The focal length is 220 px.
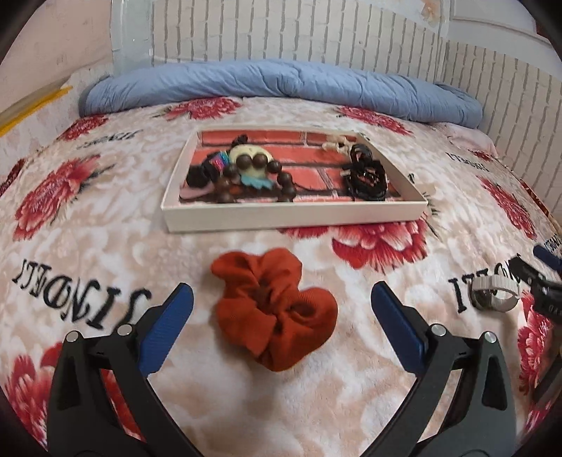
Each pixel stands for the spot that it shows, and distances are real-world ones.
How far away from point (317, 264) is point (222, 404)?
152 mm

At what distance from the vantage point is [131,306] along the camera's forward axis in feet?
0.489

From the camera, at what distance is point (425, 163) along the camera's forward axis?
1.368 feet

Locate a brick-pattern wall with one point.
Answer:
(299,35)

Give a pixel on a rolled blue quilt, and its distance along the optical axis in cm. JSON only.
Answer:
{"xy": [281, 81], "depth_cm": 67.4}

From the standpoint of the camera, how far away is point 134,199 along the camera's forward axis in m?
0.250

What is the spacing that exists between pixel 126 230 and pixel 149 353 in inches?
8.11

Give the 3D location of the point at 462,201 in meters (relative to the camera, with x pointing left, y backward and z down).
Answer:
(-0.367, -0.324, -0.046)

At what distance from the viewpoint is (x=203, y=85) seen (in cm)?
64.3

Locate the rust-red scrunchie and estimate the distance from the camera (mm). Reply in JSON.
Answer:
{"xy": [276, 309], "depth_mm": 135}

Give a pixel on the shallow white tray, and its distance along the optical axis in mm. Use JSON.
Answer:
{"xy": [291, 212], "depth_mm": 218}

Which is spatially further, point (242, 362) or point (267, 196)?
point (267, 196)

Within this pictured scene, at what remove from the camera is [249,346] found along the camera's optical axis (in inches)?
4.70

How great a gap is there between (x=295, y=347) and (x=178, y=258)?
0.138 meters

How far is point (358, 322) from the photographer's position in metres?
0.163

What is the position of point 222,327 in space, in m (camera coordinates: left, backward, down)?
(0.043, -0.143, 0.075)

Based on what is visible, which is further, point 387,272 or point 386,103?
point 386,103

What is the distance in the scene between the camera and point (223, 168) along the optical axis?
9.77 inches

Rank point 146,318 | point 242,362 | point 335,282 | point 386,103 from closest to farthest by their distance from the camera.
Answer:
point 146,318 → point 242,362 → point 335,282 → point 386,103

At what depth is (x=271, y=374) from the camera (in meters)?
0.130

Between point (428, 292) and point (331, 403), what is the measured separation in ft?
0.502
